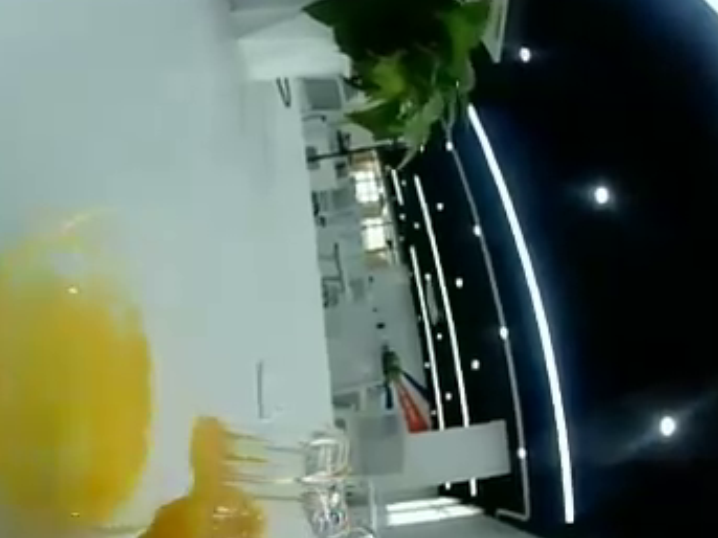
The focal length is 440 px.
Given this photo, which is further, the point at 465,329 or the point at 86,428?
the point at 465,329

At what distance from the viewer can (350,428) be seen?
2669 mm

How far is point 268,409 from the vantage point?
0.365 m

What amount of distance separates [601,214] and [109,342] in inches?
140.52

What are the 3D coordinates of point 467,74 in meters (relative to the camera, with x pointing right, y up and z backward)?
(0.137, 0.236, -0.490)

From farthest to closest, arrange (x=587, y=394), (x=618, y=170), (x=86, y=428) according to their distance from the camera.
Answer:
(x=587, y=394) > (x=618, y=170) > (x=86, y=428)

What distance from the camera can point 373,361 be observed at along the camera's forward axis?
263.6 cm

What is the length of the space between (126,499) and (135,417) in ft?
0.107

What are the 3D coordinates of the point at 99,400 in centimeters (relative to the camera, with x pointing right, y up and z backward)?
(-8.5, -4.2, -12.4)

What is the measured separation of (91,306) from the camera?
131 millimetres

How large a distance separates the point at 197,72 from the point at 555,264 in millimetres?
3978

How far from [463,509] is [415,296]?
3.079m

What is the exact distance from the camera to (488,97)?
440.2 centimetres

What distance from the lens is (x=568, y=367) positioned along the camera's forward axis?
3599 millimetres

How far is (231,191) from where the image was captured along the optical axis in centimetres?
36.1

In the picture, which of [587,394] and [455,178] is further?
[455,178]

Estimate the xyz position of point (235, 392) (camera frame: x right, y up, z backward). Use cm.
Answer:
(-8.2, -8.2, -28.0)

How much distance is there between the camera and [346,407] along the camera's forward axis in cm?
270.8

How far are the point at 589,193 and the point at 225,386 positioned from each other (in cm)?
356.0

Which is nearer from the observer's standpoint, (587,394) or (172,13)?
(172,13)

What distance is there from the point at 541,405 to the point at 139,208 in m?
4.986

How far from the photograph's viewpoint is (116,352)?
14.2 cm

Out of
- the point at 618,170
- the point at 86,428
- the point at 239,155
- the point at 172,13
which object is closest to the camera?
the point at 86,428
